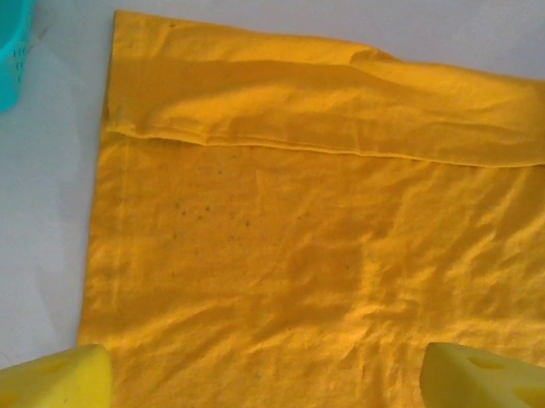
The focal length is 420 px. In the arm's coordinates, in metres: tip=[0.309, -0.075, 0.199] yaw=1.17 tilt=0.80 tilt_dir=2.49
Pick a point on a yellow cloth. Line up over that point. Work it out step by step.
Yellow cloth: at (318, 207)
Going straight down, the gripper lands at: (197, 355)
Offset right in the image: about 0.084 m
Offset up in the image: about 0.103 m
Image right, in the arm's axes = (cos(yaw), sin(yaw)) = (cos(1.17), sin(1.17)) = (0.390, 0.921)
Image up, in the arm's axes = (-sin(yaw), cos(yaw)) = (-0.921, 0.390)
Move = offset right * image right + offset up * image up = 0.084 * (0.390, 0.921) + 0.103 * (-0.921, 0.390) = (-0.062, 0.118) m
Goal = tip + move = (0.309, -0.075) + (-0.062, 0.118) = (0.247, 0.043) m
Distance to move = sqrt((-0.062)^2 + 0.118^2) = 0.133 m
Lined up already (within 0.02 m)? 0.133 >= 0.02, so no
